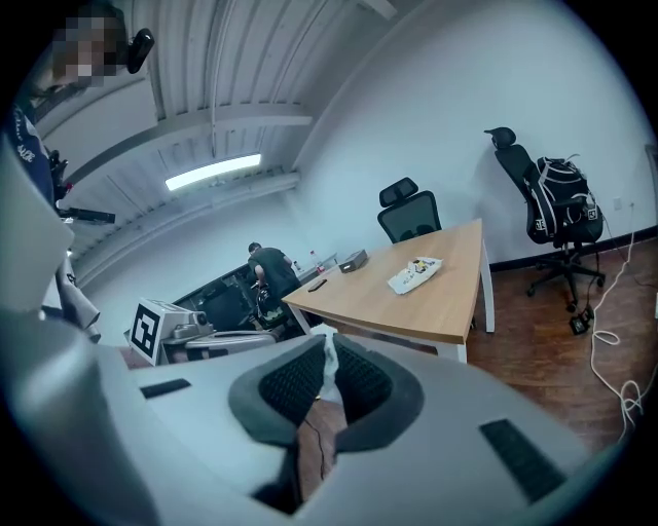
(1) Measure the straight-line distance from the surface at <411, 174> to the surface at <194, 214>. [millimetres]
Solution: About 3236 millimetres.
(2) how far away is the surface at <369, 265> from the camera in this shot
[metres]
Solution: Roughly 0.927 metres from the viewpoint.
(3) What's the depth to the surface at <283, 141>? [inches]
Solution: About 91.6 inches.
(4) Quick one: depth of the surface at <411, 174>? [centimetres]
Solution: Looks like 146.4 centimetres.
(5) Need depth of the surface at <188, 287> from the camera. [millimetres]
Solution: Looks like 2258 millimetres.
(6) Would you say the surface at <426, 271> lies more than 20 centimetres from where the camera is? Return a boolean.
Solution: True
